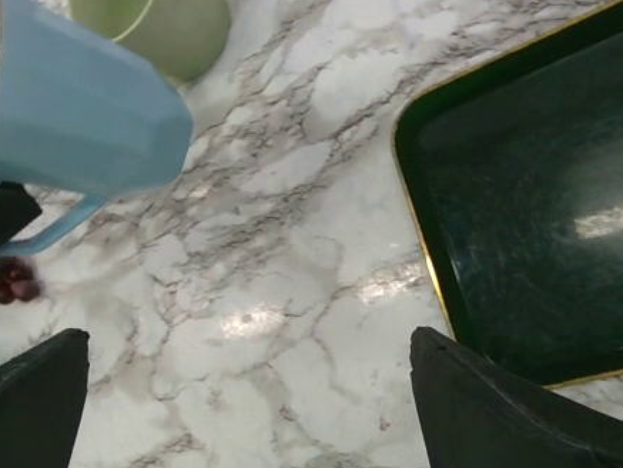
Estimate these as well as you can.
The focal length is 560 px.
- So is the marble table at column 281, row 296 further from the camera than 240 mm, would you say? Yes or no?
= yes
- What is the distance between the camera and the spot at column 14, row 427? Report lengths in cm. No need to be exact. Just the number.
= 10
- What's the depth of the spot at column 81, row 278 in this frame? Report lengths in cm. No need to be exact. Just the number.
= 48
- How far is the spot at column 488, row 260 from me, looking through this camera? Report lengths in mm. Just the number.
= 335
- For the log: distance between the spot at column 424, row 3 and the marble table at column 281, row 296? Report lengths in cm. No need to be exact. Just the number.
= 21
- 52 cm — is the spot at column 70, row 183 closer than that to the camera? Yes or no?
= yes
